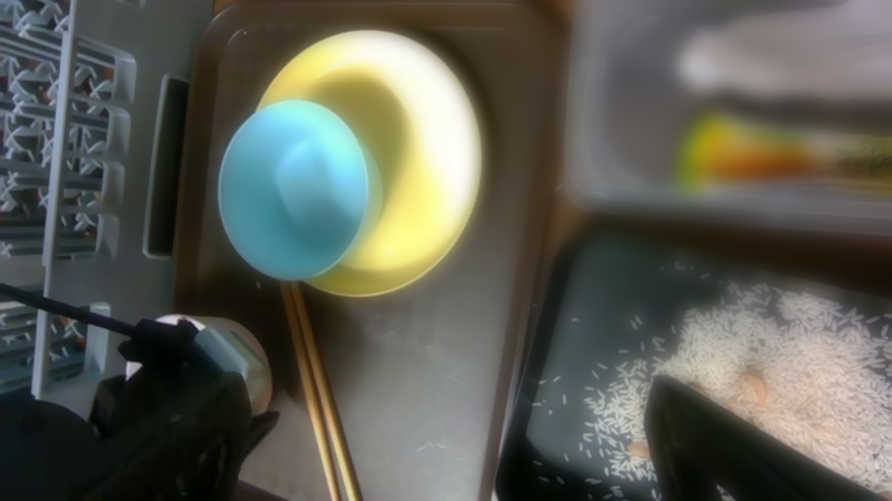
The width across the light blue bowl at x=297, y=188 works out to 11 centimeters.
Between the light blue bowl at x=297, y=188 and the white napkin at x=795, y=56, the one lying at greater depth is the light blue bowl.
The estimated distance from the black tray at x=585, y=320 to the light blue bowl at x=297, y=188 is 23 centimeters.
